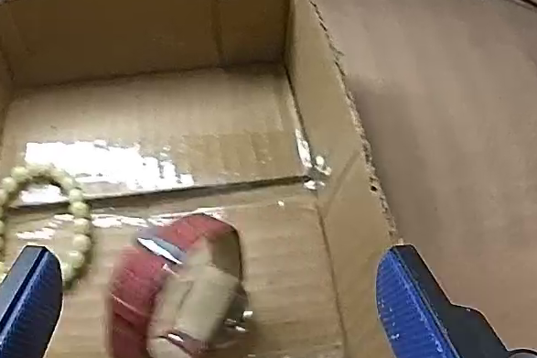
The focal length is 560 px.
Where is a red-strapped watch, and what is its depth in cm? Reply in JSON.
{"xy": [172, 306], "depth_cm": 17.0}
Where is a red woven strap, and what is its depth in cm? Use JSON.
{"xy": [141, 273], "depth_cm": 17.1}
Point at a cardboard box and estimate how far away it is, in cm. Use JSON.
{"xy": [187, 91], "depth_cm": 29.5}
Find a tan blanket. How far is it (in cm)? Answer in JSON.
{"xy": [502, 157], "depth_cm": 26.9}
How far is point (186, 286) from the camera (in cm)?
17.2
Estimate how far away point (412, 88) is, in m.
0.301
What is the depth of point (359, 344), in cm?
19.8
